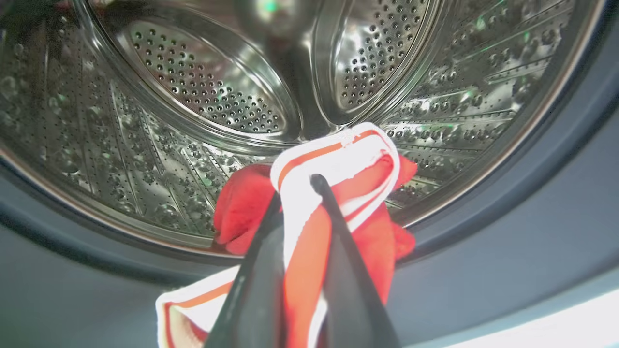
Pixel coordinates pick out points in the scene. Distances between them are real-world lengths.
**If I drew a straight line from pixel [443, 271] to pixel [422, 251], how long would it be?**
2.2 cm

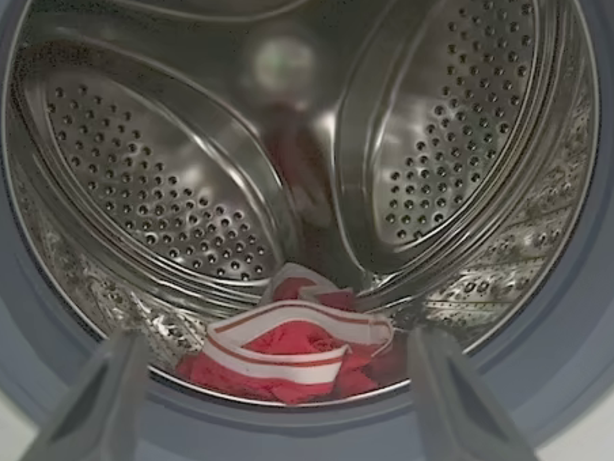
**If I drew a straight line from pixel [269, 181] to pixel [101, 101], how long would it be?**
18.1 cm

